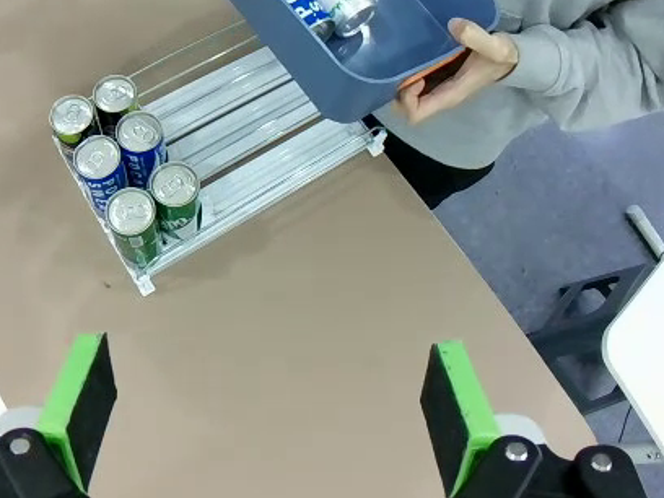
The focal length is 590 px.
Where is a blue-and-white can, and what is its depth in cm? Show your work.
Location: (139, 132)
Endpoints: (123, 155), (163, 143)
Span in the image = √((163 − 123)² + (155 − 143)²) = 42 px
True span ≈ 4.6 cm
Distance = focal length × true span ÷ span in the image = 590 × 4.6 ÷ 42 = 64.6 cm
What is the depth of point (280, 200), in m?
0.760
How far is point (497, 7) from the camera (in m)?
0.520
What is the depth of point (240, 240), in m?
0.735
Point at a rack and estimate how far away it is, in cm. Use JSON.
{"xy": [236, 117], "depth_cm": 79.9}
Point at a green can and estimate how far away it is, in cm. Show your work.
Location: (132, 222)
Endpoints: (111, 231), (156, 226)
Span in the image = √((156 − 111)² + (231 − 226)²) = 45 px
True span ≈ 4.7 cm
Distance = focal length × true span ÷ span in the image = 590 × 4.7 ÷ 45 = 61.6 cm
